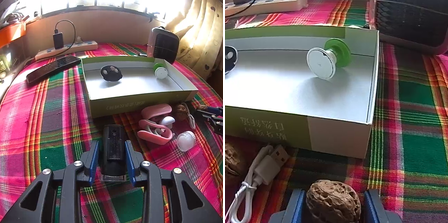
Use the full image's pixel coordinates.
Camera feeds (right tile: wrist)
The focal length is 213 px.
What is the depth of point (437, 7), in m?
0.19
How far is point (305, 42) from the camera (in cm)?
23.5
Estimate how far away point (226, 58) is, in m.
0.22
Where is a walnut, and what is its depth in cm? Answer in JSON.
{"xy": [333, 205], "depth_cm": 10.4}
